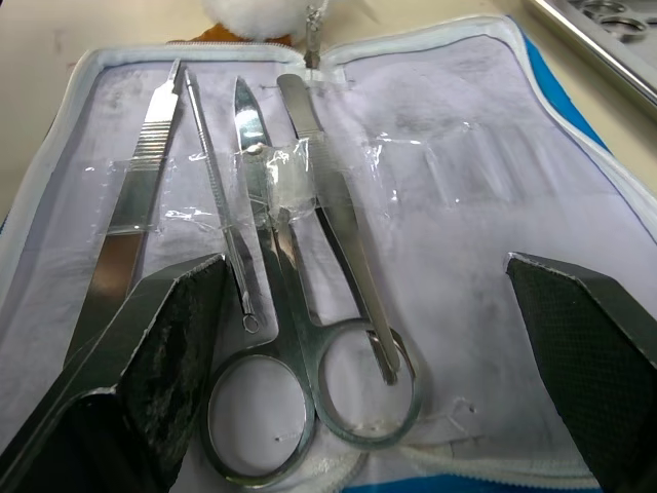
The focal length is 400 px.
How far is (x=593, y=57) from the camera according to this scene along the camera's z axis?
0.528 ft

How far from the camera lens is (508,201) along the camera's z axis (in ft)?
0.363

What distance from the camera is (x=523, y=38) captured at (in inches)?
6.23

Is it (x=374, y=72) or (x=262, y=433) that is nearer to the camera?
(x=262, y=433)

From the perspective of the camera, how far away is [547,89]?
144 mm

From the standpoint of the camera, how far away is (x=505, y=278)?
0.099 meters

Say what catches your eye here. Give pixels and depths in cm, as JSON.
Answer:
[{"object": "thin probe", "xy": [218, 196], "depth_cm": 11.2}]

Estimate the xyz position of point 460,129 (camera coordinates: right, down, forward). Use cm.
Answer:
(4.1, -3.5, 12.5)

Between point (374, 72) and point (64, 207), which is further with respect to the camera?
point (374, 72)

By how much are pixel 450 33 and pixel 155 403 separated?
16.2 cm

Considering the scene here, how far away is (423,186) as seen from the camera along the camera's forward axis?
11.3cm

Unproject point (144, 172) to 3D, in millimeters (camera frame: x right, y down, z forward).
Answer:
(-54, -20, 118)

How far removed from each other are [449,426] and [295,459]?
31 millimetres

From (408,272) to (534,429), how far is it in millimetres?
42

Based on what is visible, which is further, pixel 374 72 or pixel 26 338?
pixel 374 72

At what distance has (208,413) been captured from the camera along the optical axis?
81mm

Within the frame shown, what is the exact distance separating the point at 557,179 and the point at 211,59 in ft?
0.412

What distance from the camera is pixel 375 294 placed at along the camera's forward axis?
9.6 cm
